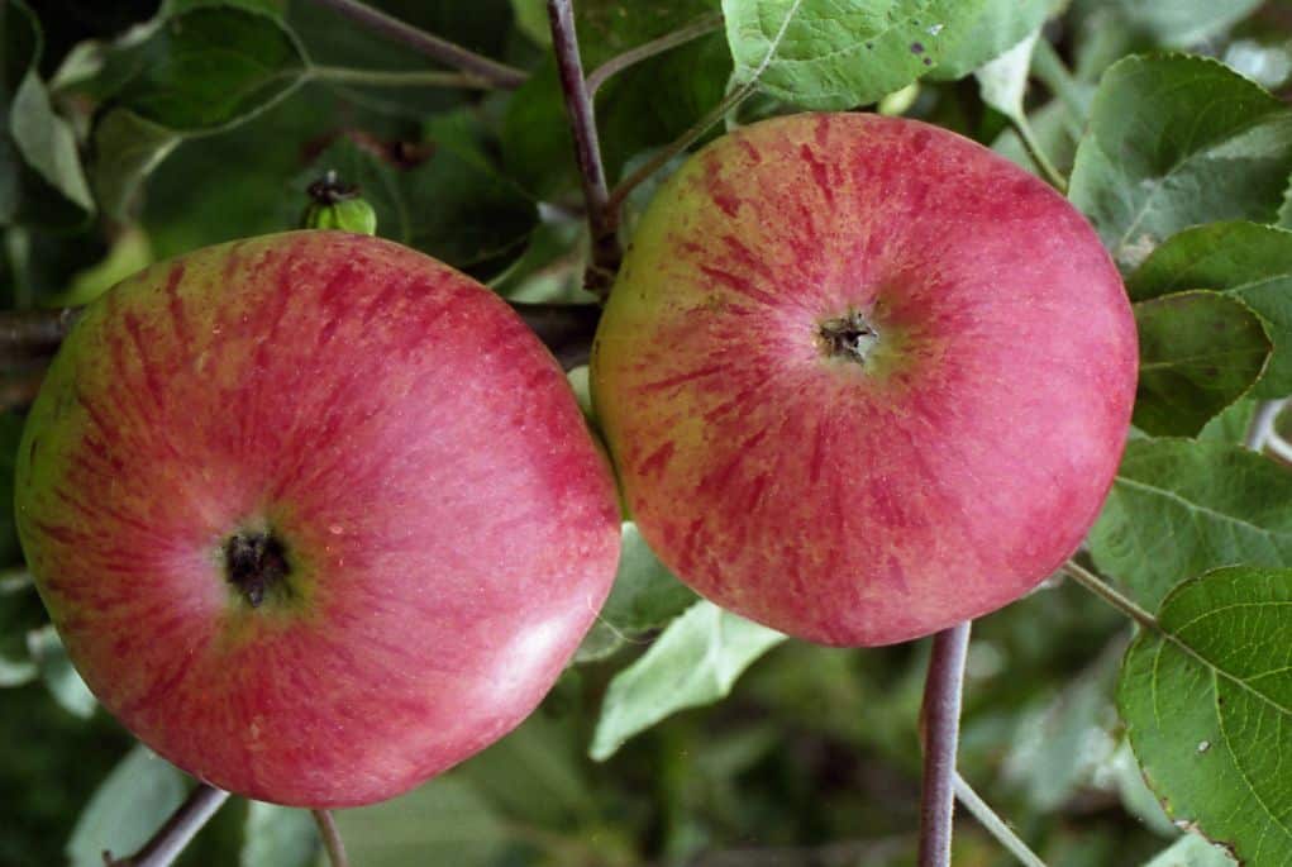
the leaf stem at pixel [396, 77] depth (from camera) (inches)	14.8
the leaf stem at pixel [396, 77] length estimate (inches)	1.3
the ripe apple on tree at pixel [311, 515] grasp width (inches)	2.9
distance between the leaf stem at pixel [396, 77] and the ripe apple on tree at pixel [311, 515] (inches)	5.6
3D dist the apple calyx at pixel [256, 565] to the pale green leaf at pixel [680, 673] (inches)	4.8
